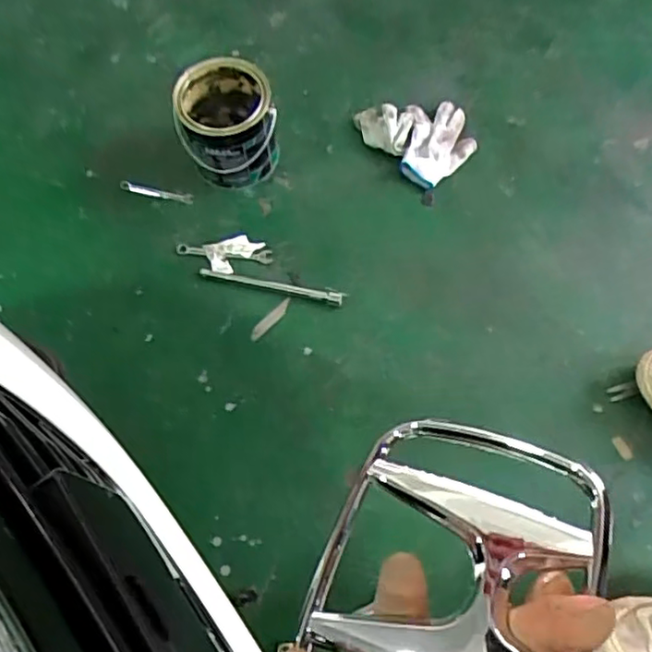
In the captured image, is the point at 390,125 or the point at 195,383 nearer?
the point at 195,383

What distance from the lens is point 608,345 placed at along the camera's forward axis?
1.051 m

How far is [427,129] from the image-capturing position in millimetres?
1151

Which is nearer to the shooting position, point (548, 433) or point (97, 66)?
point (548, 433)

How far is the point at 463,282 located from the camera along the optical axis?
1.083 m

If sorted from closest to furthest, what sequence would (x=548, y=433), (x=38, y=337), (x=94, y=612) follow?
1. (x=94, y=612)
2. (x=548, y=433)
3. (x=38, y=337)

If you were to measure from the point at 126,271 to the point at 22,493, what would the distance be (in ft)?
2.662

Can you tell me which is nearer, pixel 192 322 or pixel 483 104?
pixel 192 322

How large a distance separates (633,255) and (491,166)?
11.47 inches

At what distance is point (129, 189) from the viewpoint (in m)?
1.122

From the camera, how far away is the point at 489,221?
1.128 metres

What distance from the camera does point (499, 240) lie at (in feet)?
3.620

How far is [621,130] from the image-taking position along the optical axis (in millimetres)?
1216

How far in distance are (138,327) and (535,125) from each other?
821mm

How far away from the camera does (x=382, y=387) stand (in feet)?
3.434

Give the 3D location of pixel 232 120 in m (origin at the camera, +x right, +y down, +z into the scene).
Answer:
(-0.171, -0.376, 1.169)

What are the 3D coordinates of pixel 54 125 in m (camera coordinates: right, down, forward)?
(-0.499, -0.369, 1.173)

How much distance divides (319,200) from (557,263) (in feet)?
1.390

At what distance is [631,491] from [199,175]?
0.874 m

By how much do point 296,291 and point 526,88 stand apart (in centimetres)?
61.1

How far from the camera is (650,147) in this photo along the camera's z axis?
1192 millimetres

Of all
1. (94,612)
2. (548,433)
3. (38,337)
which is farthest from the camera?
(38,337)

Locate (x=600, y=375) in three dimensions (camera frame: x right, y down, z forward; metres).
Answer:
(0.446, 0.080, 1.037)
